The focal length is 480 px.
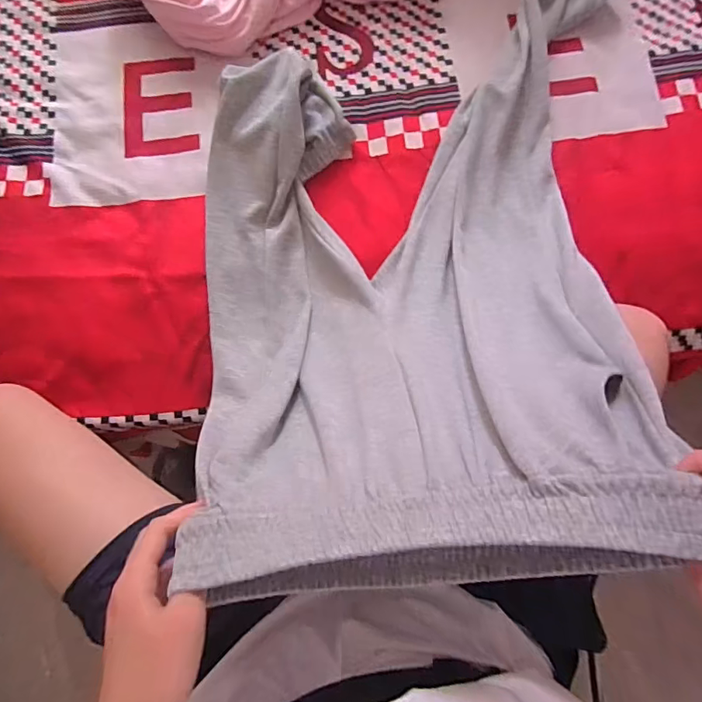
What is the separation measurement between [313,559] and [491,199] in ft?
1.69

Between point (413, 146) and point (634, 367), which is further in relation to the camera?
point (413, 146)

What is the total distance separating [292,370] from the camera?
1.804ft

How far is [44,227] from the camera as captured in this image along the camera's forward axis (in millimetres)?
613

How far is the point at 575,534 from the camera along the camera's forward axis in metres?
0.32

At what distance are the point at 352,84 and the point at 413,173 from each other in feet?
0.56

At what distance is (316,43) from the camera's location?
0.70 meters

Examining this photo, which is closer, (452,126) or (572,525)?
(572,525)

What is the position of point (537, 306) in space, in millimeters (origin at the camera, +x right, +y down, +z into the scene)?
(202, -50, 543)

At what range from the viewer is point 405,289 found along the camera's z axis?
579 mm

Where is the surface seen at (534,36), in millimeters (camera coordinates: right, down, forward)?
(263, -454, 687)

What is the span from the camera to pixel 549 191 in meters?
0.65

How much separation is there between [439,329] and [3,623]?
1.09m

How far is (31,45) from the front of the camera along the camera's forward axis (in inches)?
26.25

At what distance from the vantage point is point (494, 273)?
23.48 inches

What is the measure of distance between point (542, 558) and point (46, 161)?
2.459 feet

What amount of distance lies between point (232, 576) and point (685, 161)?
795 millimetres

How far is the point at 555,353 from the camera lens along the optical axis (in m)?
0.49

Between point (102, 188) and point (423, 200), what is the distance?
0.44 meters

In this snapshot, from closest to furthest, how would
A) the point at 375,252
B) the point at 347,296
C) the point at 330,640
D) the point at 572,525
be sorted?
1. the point at 572,525
2. the point at 330,640
3. the point at 347,296
4. the point at 375,252

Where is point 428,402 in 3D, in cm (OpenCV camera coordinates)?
(6.8, 4.5, 44.5)

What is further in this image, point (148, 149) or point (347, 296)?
point (148, 149)

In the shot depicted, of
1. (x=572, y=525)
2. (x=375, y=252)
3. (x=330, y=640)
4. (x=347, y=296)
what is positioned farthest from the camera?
(x=375, y=252)
